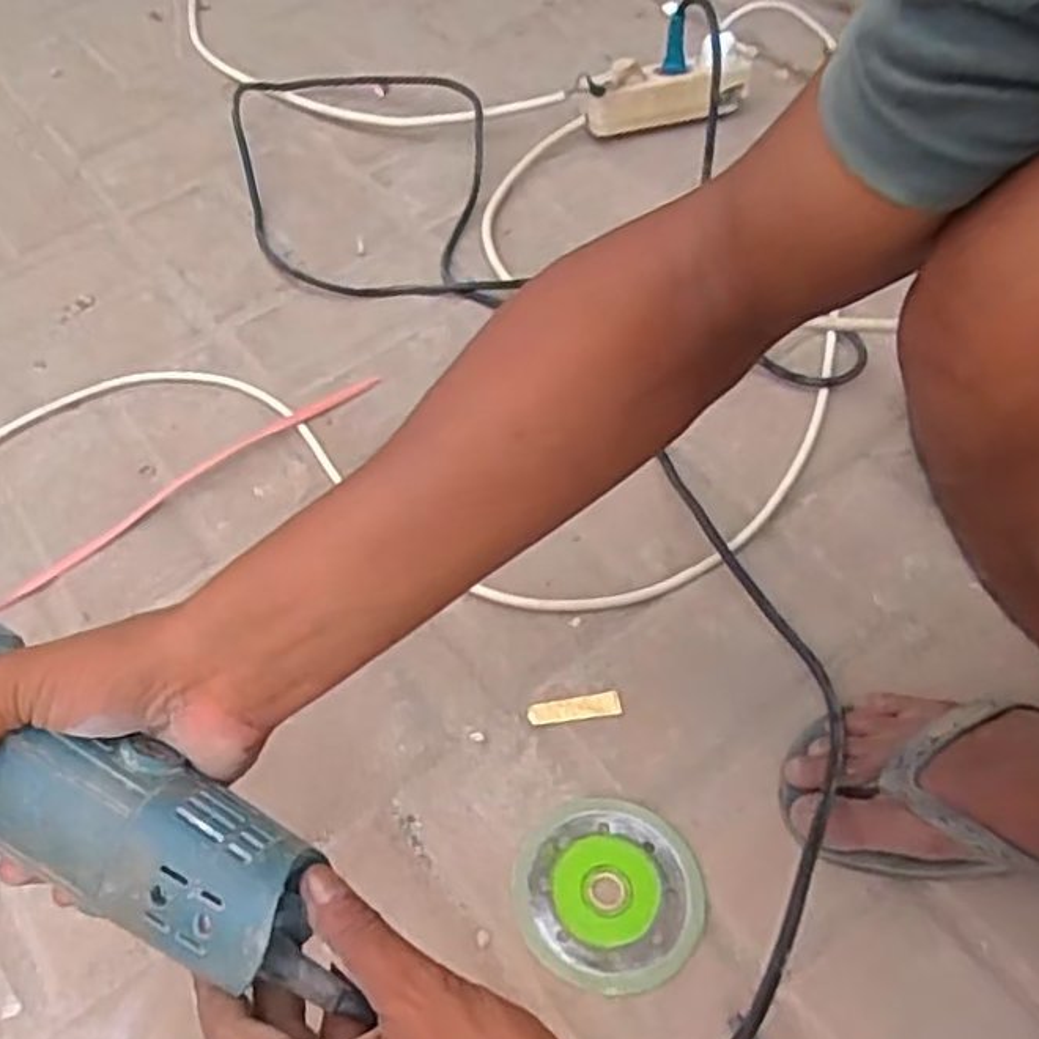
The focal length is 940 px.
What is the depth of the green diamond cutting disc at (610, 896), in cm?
52.8
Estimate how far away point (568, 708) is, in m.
0.59
